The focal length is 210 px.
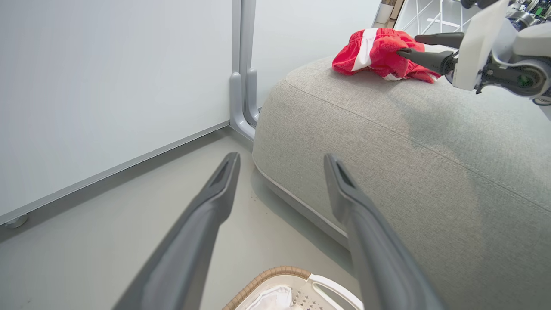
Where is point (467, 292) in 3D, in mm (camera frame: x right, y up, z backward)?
(276, -187, -286)

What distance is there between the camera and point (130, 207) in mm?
435

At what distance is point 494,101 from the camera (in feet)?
1.22

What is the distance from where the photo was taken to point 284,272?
0.28 m

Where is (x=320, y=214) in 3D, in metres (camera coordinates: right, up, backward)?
(0.085, -0.095, -0.402)

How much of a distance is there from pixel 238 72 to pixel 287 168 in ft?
1.23

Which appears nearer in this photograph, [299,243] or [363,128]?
[363,128]

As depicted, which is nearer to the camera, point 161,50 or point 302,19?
point 161,50

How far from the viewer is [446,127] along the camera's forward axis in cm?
29.4

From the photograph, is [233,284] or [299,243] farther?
[299,243]

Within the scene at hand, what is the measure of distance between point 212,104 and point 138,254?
0.43 metres

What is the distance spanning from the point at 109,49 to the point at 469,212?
653 mm

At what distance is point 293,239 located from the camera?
1.504 feet

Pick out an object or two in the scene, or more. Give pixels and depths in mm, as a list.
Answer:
- seat (387,150): 294 mm
- metal post (241,86): 655 mm

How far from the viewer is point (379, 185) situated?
30.8 cm

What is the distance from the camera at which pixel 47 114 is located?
0.37m

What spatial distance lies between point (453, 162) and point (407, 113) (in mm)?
92

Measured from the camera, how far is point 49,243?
344 millimetres
